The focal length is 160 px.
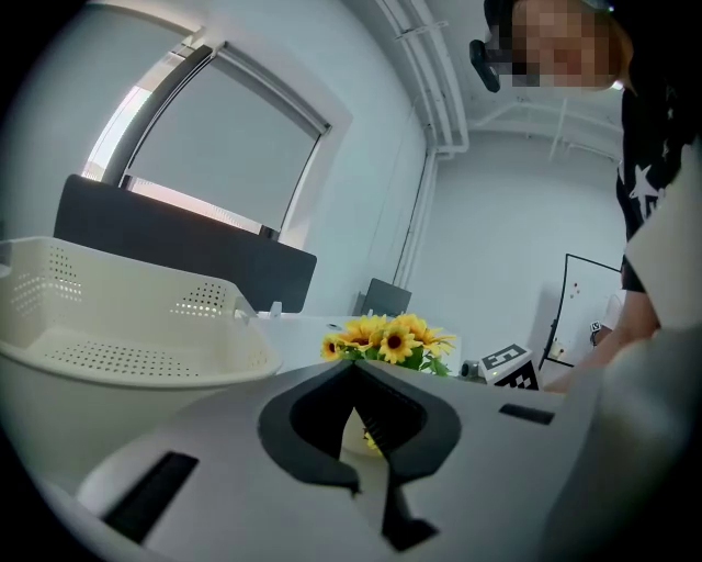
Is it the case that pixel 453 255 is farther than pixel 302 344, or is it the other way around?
pixel 453 255

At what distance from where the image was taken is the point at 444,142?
4.513ft

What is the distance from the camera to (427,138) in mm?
1434

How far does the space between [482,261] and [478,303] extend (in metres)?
0.409

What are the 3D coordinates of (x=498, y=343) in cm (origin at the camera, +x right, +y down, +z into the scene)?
(139.6, 57.2, 119.6)

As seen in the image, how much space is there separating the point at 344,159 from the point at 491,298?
166.6 centimetres

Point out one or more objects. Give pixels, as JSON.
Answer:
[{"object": "basket", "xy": [132, 369]}, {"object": "sunflowers", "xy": [387, 338]}]

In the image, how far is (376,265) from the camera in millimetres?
1182

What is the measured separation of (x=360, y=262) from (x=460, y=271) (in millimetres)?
1122

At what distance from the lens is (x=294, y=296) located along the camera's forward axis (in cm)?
58.8

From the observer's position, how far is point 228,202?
53.5cm

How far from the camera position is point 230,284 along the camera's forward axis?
250 millimetres

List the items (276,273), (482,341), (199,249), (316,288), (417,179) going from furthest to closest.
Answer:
(417,179), (482,341), (316,288), (276,273), (199,249)

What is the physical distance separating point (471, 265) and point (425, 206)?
0.736 metres

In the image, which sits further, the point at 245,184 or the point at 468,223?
the point at 468,223

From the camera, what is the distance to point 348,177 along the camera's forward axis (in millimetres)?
741

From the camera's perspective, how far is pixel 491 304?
1278 mm

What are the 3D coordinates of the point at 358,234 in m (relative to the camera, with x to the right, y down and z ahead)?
(0.046, -0.273, 0.919)
